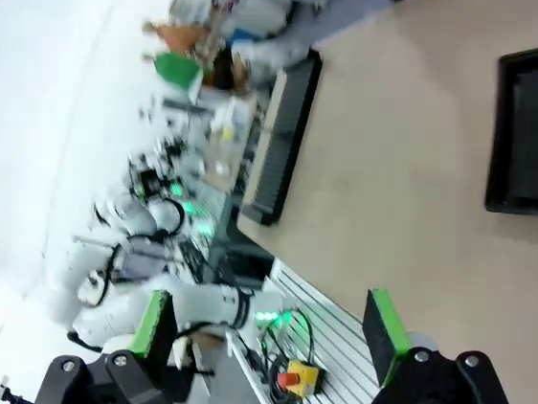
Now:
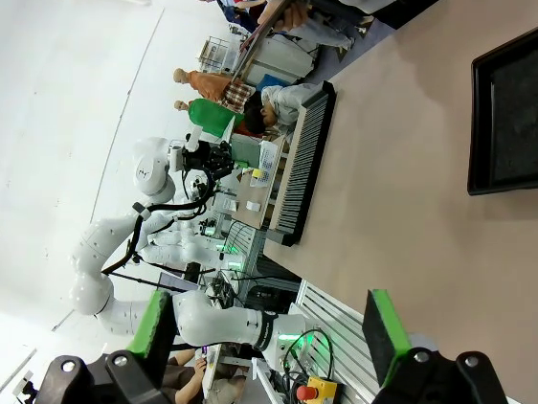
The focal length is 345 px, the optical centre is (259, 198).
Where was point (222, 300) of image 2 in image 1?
[192, 266]
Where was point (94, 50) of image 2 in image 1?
[60, 6]
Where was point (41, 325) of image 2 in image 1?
[12, 291]
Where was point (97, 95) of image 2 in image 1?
[62, 52]
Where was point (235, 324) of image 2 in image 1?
[210, 301]
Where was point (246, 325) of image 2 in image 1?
[222, 301]
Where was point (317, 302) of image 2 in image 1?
[294, 280]
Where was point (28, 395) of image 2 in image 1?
[7, 403]
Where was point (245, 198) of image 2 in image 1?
[214, 160]
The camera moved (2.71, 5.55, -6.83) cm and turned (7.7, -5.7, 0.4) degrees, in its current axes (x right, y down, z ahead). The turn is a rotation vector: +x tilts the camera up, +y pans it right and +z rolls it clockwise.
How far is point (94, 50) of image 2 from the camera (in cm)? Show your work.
In image 1: (60, 6)
Lens distortion: too large to triangulate
Estimated depth: about 503.9 cm
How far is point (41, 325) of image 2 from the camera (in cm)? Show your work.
In image 1: (12, 291)
Lens distortion: too large to triangulate
Estimated depth: about 407.5 cm
